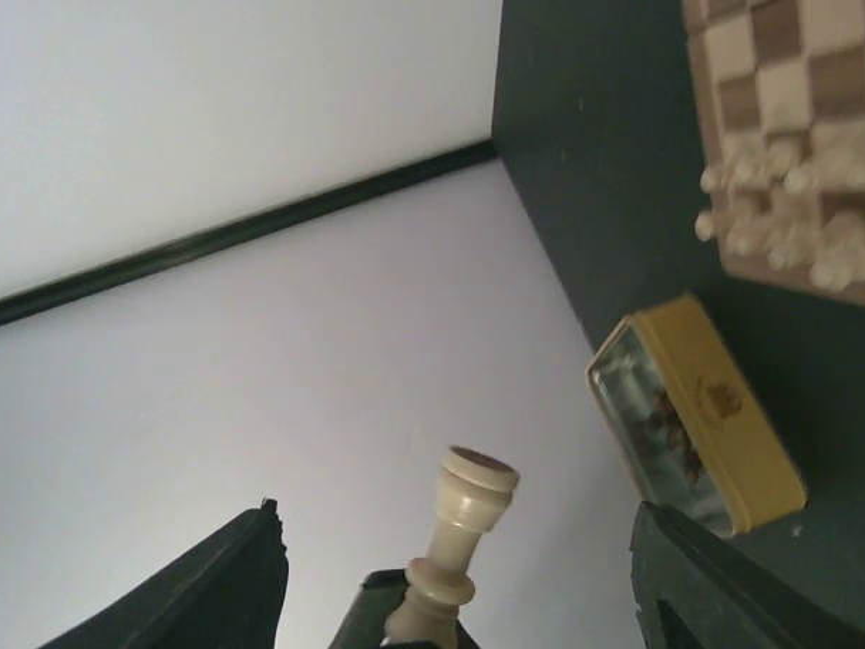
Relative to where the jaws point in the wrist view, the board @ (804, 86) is 68 millimeters up.
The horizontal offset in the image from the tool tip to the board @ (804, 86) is 156 millimeters to the right.
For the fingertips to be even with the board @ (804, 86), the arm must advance 205 millimeters.
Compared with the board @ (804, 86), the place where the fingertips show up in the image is lower.
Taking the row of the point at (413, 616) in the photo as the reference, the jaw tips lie above it.
